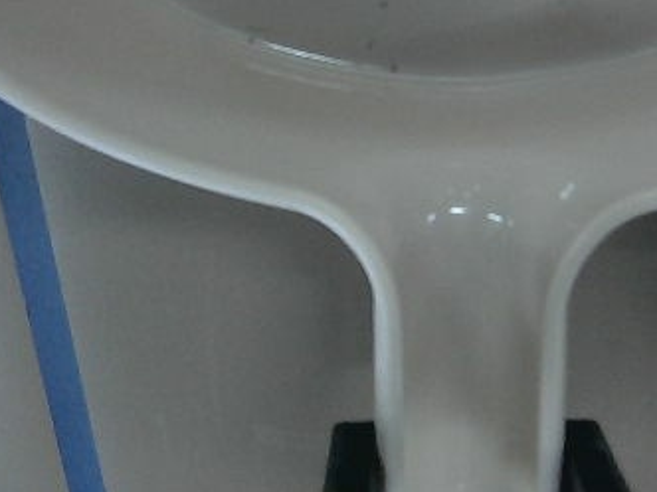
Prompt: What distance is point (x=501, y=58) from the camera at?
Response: 19.3 centimeters

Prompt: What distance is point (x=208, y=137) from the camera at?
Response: 16.1 centimeters

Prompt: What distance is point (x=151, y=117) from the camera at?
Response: 16.0 centimeters

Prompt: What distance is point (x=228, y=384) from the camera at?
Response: 23.2 centimeters

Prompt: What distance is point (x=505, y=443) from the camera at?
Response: 15.1 centimeters

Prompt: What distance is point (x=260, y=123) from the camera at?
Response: 17.2 centimeters

